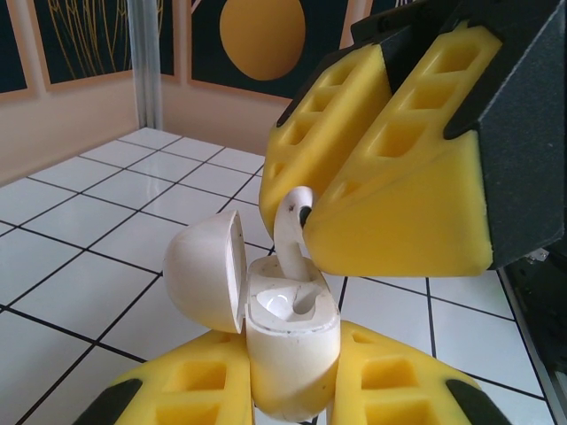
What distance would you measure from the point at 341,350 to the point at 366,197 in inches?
1.28

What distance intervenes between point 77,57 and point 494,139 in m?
0.731

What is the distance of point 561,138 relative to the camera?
0.251 ft

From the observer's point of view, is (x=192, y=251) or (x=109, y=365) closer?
(x=192, y=251)

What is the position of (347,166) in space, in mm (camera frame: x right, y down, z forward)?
(15, -11, 79)

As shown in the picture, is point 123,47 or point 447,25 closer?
point 447,25

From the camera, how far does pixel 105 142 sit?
736 millimetres

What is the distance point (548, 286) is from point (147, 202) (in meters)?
0.532

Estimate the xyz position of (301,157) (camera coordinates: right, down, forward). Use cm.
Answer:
(0.5, -1.6, 9.5)

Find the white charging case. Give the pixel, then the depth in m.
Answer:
(288,340), 0.066 m

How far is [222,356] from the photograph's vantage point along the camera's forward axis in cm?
7.0

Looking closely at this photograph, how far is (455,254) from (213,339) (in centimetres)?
5.6

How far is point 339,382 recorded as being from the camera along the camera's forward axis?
0.064 meters

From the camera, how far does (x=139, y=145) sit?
68.9cm

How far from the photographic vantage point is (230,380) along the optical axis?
6.3cm

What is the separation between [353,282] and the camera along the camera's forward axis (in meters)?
0.424

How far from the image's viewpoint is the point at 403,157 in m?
0.070

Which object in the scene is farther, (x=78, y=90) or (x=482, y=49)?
(x=78, y=90)
